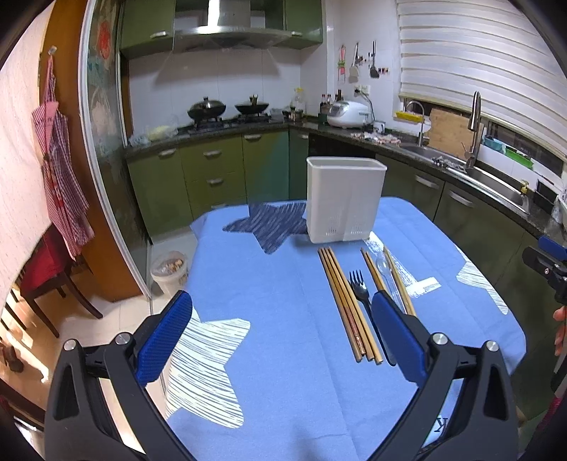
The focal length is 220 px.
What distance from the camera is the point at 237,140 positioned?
1501 mm

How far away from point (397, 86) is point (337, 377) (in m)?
1.798

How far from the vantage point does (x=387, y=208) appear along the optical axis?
1.827 ft

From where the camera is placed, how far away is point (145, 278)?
1.196 metres

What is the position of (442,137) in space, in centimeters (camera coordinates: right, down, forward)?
(100.7, -59.7, 98.7)

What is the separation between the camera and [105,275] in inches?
38.07

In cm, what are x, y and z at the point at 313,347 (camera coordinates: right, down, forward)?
(4.1, 14.7, 25.1)

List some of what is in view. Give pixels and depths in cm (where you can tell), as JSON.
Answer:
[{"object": "small waste bin", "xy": [169, 267], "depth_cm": 119.6}, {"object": "red chair", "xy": [46, 262]}, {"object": "blue star-patterned tablecloth", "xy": [283, 301], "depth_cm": 31.5}, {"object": "clear plastic spoon", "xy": [387, 273]}, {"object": "black plastic fork", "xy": [358, 285], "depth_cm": 33.5}, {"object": "white plastic utensil holder", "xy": [344, 198], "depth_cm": 37.9}]

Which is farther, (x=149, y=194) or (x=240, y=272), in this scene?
(x=149, y=194)

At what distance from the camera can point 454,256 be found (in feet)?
1.237

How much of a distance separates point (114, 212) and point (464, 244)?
5.437 feet

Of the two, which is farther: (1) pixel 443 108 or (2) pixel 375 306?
(1) pixel 443 108

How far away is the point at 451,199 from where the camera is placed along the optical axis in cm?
67.7

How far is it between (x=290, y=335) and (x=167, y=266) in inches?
46.21

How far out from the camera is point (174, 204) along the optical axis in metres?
1.526

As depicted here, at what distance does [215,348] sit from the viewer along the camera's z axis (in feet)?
0.813

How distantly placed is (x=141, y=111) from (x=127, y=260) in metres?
1.374
